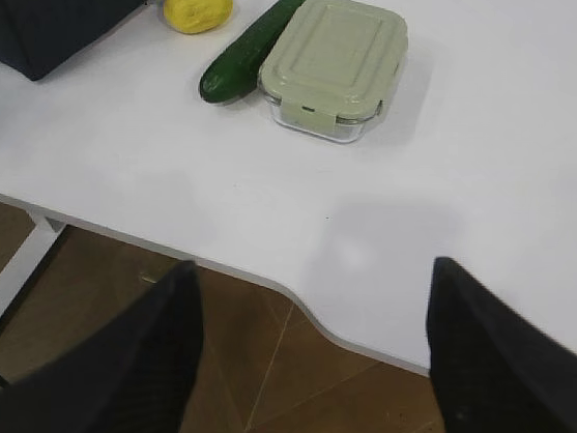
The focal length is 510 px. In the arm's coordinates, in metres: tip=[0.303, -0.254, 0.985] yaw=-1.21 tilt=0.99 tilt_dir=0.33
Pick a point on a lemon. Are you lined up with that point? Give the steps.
Lemon: at (197, 6)
Spot straight below the gripper: (286, 427)
Error right in the picture: about -0.093 m
Error up in the picture: about 0.369 m
Picture right, in the arm's axes = (cos(yaw), sin(yaw)) = (cos(-1.21), sin(-1.21)) = (0.353, -0.936)
Picture up, in the arm's axes = (-sin(yaw), cos(yaw)) = (0.936, 0.353)
Move = error right * picture right + error up * picture up = -0.093 * (0.353, -0.936) + 0.369 * (0.936, 0.353) = (0.313, 0.217) m
New position = tip + move = (0.303, -0.254) + (0.313, 0.217) = (0.616, -0.037) m
Length of the move = sqrt(0.313^2 + 0.217^2) = 0.381 m
Lined up (within 0.02 m)? 0.381 >= 0.02, so no
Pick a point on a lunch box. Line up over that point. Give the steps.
Lunch box: at (335, 56)
Spot straight below the gripper: (286, 427)
Error right in the picture: about 0.033 m
Error up in the picture: about 0.272 m
Picture right, in the arm's axes = (cos(yaw), sin(yaw)) = (cos(-1.21), sin(-1.21)) = (0.353, -0.936)
Picture up, in the arm's axes = (-sin(yaw), cos(yaw)) = (0.936, 0.353)
Move = error right * picture right + error up * picture up = 0.033 * (0.353, -0.936) + 0.272 * (0.936, 0.353) = (0.266, 0.065) m
New position = tip + move = (0.303, -0.254) + (0.266, 0.065) = (0.569, -0.189) m
Length of the move = sqrt(0.266^2 + 0.065^2) = 0.274 m
Lined up already (within 0.02 m)? 0.274 >= 0.02, so no
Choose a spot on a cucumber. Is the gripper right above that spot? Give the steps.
Cucumber: at (255, 44)
Spot straight below the gripper: (286, 427)
Error right in the picture: about -0.035 m
Error up in the picture: about 0.313 m
Picture right, in the arm's axes = (cos(yaw), sin(yaw)) = (cos(-1.21), sin(-1.21)) = (0.353, -0.936)
Picture up, in the arm's axes = (-sin(yaw), cos(yaw)) = (0.936, 0.353)
Move = error right * picture right + error up * picture up = -0.035 * (0.353, -0.936) + 0.313 * (0.936, 0.353) = (0.281, 0.143) m
New position = tip + move = (0.303, -0.254) + (0.281, 0.143) = (0.584, -0.111) m
Length of the move = sqrt(0.281^2 + 0.143^2) = 0.315 m
Lined up (within 0.02 m)? 0.315 >= 0.02, so no
